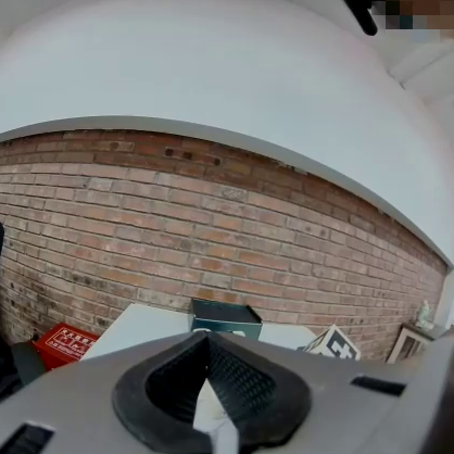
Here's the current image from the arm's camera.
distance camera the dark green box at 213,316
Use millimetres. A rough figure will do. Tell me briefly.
Its depth is about 523 mm.

